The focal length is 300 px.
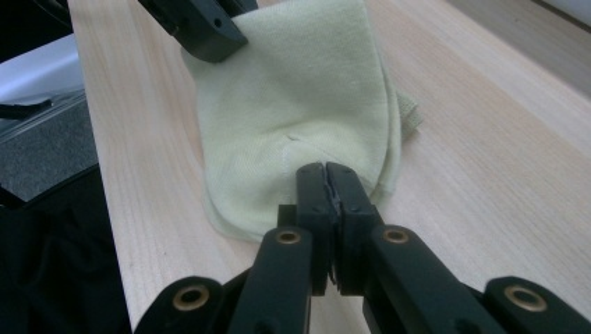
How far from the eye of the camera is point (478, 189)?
12.2cm

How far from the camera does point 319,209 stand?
7.1cm

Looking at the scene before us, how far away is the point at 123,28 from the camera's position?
0.218 metres

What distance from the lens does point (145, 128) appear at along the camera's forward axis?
16.9 cm

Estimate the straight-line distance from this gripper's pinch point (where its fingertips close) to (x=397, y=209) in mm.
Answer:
37

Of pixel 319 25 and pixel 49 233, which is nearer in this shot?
pixel 319 25

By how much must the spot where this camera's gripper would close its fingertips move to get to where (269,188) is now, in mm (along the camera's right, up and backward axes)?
(-17, -1, 10)

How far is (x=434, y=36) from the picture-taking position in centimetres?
16.5

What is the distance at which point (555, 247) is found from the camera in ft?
0.355

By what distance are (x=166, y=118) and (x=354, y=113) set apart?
0.115 metres

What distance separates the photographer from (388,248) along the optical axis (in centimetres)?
6.0

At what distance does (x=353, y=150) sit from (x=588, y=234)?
9.1 cm

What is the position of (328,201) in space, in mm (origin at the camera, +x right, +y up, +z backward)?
(8, -9, -76)

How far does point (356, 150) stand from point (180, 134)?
10.3cm

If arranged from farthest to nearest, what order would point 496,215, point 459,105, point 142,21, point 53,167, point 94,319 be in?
point 53,167, point 142,21, point 94,319, point 459,105, point 496,215

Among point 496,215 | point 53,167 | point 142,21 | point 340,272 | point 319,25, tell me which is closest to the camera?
point 340,272

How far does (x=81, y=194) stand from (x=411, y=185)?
28.9cm

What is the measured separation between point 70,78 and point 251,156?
1444mm

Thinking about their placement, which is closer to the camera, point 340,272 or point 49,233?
point 340,272

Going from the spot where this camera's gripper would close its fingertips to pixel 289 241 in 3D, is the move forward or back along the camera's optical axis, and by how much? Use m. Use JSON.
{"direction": "back", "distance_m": 0.050}

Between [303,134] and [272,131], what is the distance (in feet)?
0.040

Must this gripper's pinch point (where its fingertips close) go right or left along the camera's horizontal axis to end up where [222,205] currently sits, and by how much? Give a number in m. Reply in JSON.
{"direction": "left", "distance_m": 0.035}

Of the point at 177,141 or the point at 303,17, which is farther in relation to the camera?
the point at 177,141

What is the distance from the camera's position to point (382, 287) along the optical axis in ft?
0.199

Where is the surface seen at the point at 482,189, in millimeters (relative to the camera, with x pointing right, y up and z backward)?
(76, -9, -122)

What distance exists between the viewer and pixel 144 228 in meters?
0.140

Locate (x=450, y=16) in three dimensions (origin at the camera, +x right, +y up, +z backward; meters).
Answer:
(0.088, 0.085, -0.170)
